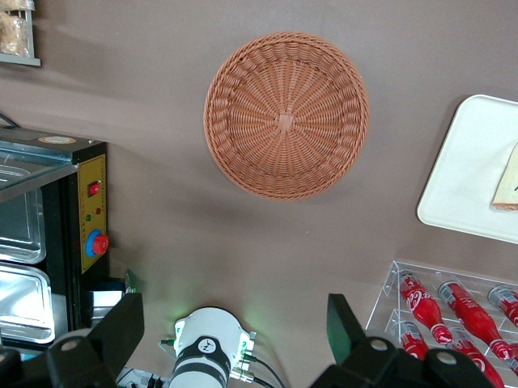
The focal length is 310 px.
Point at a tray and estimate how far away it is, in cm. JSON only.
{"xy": [473, 179], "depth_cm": 62.5}
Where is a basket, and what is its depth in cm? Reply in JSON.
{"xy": [285, 115], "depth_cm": 59.4}
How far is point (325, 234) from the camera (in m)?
0.688
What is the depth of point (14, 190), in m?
0.420
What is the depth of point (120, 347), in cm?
12.4
